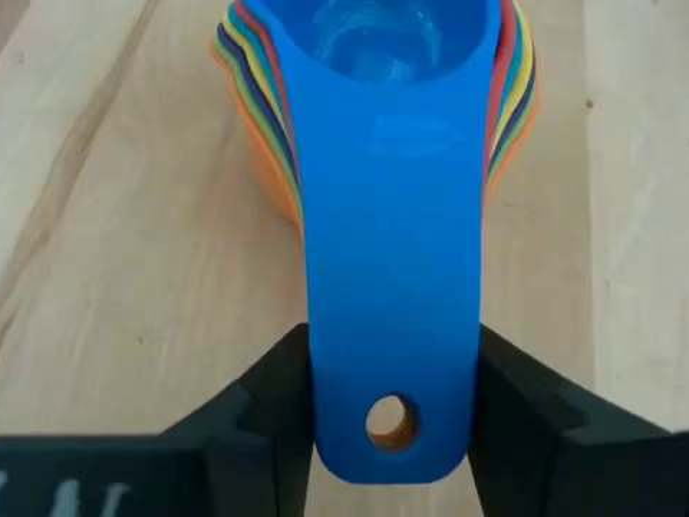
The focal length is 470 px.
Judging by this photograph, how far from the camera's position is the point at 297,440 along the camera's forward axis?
3.09 inches

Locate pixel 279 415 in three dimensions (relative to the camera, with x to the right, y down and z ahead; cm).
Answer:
(-0.9, 2.3, 6.6)

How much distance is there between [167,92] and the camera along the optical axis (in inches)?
6.73

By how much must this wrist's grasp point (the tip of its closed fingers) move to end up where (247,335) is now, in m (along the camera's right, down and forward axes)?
(-0.037, 0.004, 0.034)

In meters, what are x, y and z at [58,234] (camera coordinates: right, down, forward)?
(-0.092, -0.008, 0.146)

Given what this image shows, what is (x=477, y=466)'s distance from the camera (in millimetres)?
85

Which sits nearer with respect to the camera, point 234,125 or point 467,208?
point 467,208

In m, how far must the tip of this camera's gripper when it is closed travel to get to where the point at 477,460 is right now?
0.04

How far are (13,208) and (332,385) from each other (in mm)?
129

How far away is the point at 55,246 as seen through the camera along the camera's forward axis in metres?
0.14

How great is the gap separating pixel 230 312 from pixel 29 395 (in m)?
0.06

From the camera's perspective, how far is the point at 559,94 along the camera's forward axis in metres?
0.20

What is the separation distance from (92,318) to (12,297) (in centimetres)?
2.5

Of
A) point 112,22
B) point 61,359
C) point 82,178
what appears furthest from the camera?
point 112,22

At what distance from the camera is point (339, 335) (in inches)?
3.23

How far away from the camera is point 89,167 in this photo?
0.16 metres

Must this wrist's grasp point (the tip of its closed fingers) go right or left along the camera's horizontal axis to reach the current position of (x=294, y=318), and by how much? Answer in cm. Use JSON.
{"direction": "left", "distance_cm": 2.3}

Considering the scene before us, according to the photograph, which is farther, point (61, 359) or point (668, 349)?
point (668, 349)

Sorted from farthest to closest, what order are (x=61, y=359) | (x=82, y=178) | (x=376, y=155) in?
1. (x=82, y=178)
2. (x=61, y=359)
3. (x=376, y=155)

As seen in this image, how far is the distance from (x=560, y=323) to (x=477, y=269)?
3.71 inches

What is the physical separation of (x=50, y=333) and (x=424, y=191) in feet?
0.39

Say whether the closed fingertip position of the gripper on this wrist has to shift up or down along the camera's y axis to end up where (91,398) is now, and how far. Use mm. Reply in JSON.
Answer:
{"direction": "down", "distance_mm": 21}

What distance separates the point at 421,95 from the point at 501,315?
99 mm

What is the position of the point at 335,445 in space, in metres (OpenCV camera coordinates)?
(-0.002, 0.034, 0.085)

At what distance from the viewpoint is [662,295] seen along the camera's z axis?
0.17 m

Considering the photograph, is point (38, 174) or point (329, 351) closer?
point (329, 351)

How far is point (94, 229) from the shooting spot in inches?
5.83
